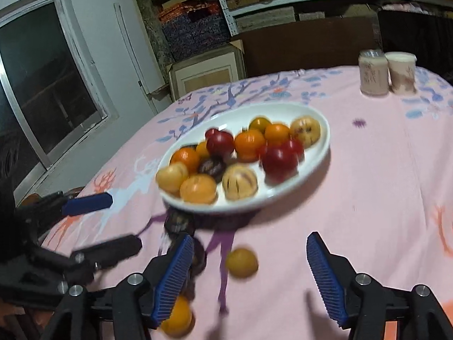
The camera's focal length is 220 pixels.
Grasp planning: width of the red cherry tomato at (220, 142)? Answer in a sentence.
The estimated width of the red cherry tomato at (220, 142) is 3.7 cm.

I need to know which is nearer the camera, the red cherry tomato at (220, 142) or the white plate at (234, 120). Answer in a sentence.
In the depth comparison of the red cherry tomato at (220, 142) and the white plate at (234, 120), the closer one is the red cherry tomato.

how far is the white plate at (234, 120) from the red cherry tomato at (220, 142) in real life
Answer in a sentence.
From the red cherry tomato at (220, 142) to the white plate at (234, 120) it is 13.6 cm.

